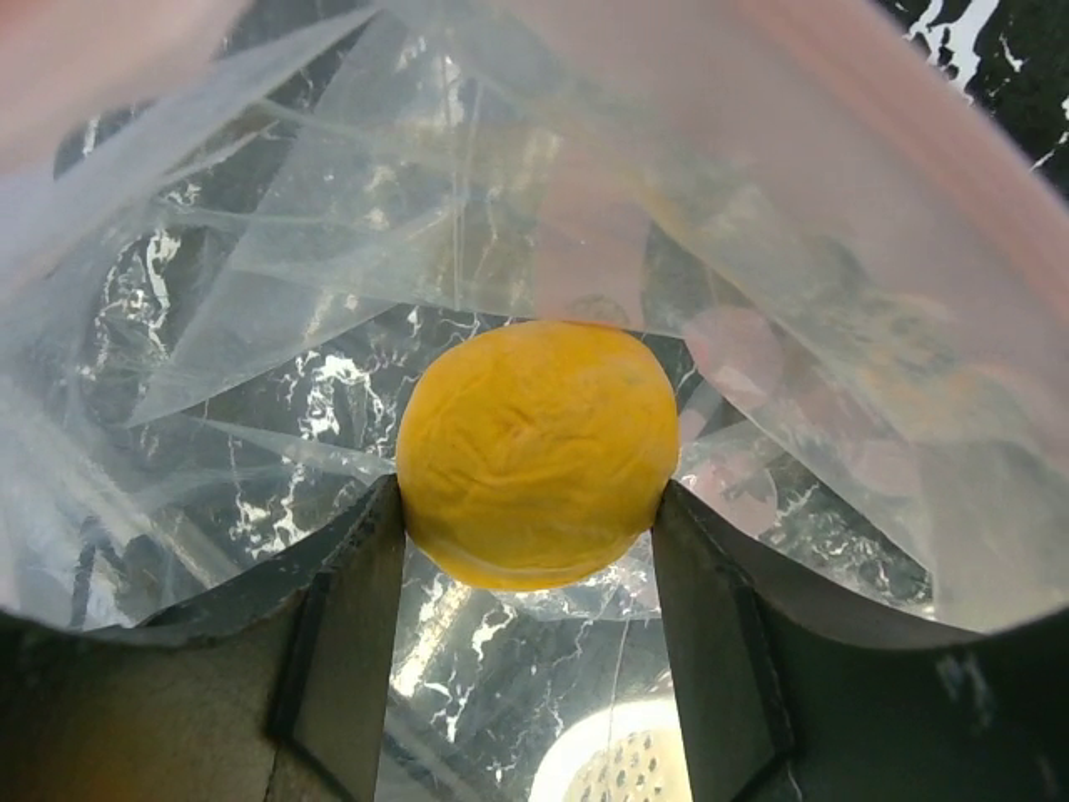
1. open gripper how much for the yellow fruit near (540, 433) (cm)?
Roughly 5.8 cm.
